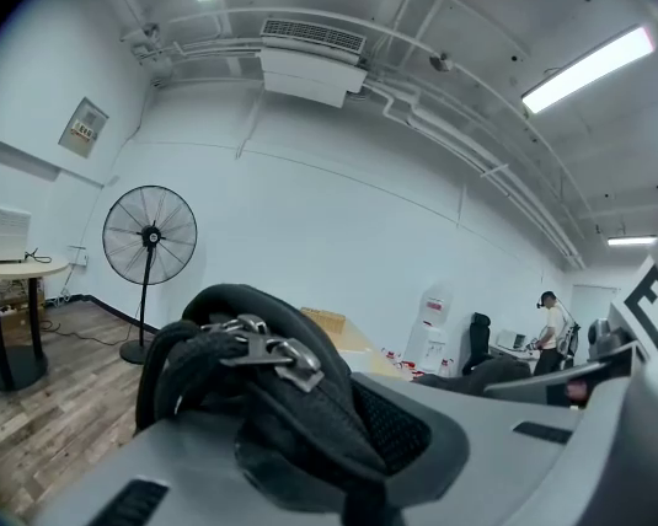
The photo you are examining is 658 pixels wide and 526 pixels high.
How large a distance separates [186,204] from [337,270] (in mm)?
1558

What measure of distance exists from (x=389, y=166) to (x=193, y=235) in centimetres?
220.0

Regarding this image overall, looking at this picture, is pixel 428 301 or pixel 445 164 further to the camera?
pixel 445 164

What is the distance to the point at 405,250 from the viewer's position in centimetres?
199.9

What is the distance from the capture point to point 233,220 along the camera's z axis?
1830mm

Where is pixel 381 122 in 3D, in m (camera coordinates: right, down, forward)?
(0.651, -1.856, 2.083)

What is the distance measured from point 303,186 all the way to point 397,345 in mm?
2071

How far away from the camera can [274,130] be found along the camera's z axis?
193.9 centimetres

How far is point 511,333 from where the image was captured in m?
1.881

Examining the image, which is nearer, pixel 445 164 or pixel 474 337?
pixel 474 337

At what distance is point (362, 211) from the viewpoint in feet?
6.476

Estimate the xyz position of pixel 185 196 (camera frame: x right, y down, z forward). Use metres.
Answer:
(-1.612, -0.773, 1.787)

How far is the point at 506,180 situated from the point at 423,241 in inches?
55.92

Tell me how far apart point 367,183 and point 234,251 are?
159.5 centimetres

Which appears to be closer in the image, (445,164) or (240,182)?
(240,182)

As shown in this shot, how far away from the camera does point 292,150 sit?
6.369 ft

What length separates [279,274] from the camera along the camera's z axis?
184.5 centimetres

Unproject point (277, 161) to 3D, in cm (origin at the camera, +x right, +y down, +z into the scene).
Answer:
(-57.4, -111.9, 191.6)

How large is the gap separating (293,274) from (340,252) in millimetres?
527

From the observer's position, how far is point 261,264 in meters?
1.833

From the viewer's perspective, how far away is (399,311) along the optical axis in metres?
1.947
